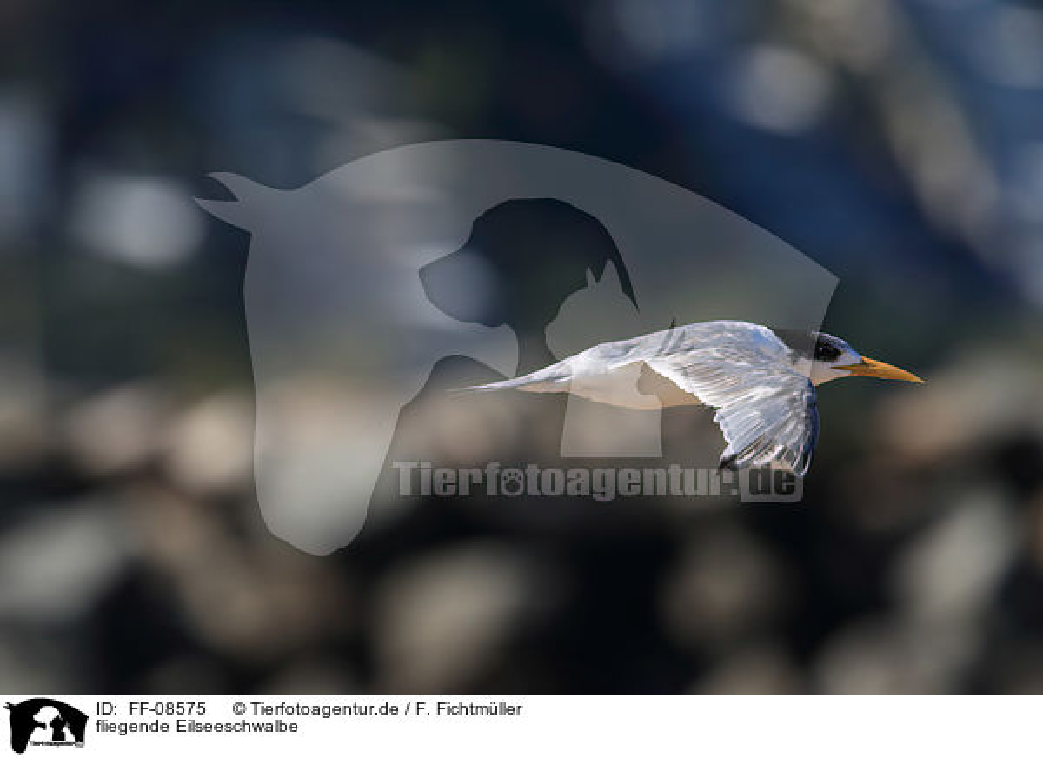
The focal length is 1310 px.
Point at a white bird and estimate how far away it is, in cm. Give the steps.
Position in the image: (720, 381)
Edge pixels: (466, 388), (922, 381)
Apparent size = sqrt((922 - 466)^2 + (388 - 381)^2) = 456 px
Actual size: about 43.0 cm
Distance = focal length * actual size / apparent size = 1310 * 43.0 / 456 = 123.5 cm
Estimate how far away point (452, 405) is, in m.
1.459
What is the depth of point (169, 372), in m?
1.588
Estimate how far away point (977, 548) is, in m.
1.677
